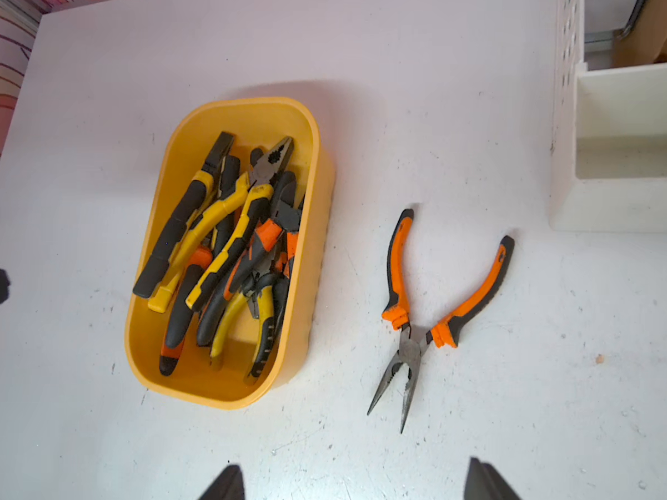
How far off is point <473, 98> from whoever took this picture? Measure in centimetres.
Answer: Approximately 34.0 centimetres
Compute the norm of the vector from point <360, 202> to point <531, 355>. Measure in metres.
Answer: Approximately 0.194 metres
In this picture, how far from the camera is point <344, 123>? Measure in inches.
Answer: Approximately 15.3 inches
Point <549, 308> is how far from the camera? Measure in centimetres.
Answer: Approximately 27.3 centimetres
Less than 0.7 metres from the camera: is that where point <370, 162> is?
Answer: Yes
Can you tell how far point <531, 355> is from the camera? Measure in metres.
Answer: Approximately 0.270 metres
